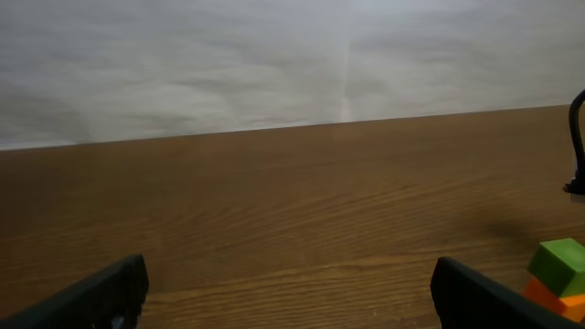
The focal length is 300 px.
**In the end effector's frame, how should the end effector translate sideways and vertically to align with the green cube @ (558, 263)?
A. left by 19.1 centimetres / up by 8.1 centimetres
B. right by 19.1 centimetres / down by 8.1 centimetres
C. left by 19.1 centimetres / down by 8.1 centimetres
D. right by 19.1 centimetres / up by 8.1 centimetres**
B

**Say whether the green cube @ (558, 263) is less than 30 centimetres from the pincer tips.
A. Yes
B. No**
A

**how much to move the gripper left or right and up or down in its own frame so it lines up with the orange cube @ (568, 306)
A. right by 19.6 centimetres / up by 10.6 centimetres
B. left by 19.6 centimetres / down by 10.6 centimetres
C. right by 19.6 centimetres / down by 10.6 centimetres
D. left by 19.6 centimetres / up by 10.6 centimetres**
C

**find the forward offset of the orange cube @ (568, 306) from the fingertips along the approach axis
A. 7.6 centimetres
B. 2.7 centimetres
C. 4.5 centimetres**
A

